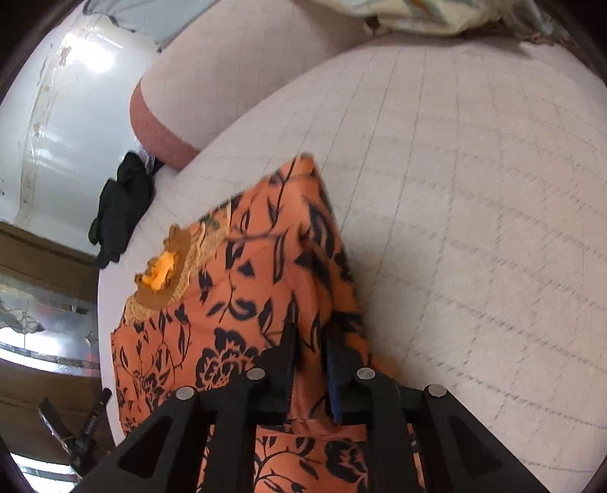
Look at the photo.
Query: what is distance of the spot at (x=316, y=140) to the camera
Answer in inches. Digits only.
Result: 8.7
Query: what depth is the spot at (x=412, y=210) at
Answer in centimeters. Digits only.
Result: 15.3
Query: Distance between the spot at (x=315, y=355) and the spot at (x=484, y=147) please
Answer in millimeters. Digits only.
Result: 203
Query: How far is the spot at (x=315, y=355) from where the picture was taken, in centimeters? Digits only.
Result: 10.8
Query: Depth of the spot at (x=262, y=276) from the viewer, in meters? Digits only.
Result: 0.147
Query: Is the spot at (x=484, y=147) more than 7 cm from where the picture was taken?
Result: Yes
